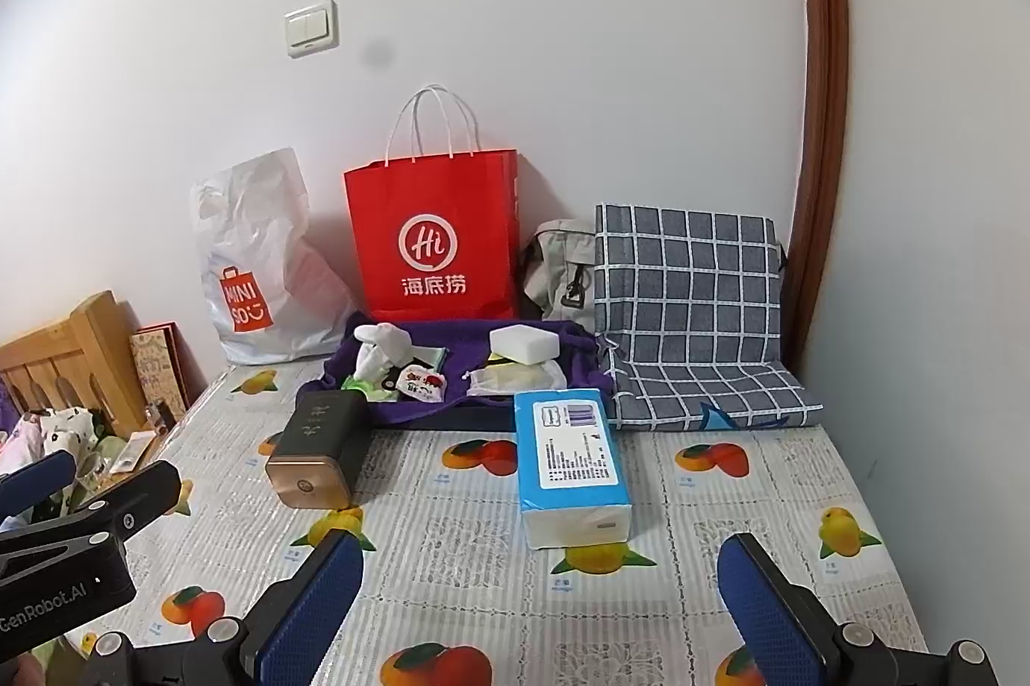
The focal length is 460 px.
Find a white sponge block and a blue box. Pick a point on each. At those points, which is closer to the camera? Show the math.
White sponge block: at (521, 343), depth ≈ 54.0 cm
Blue box: at (575, 501), depth ≈ 35.5 cm
Depths: 35.5 < 54.0
Closer to the camera: blue box
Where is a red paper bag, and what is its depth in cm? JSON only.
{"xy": [434, 222], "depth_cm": 58.2}
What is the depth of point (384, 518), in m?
0.414
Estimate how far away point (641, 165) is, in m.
0.632
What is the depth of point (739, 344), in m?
0.592
